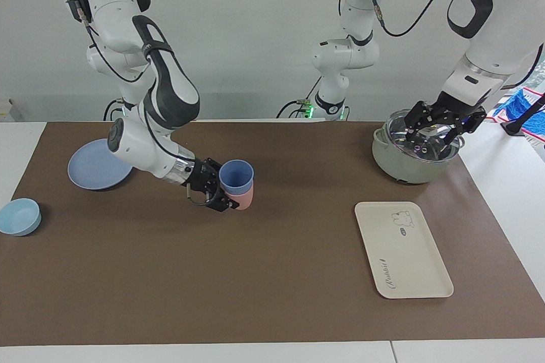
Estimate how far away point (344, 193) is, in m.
1.05
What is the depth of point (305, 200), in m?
1.03
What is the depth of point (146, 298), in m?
0.84
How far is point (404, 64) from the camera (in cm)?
179.2
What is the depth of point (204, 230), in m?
0.97
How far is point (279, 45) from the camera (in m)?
1.67
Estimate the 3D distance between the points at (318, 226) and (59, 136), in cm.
100.7
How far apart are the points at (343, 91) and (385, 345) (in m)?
0.91
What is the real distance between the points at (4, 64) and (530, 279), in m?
2.43
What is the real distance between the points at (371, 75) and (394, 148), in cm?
102.4
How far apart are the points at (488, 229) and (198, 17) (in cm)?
148.3
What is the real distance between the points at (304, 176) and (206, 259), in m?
0.45
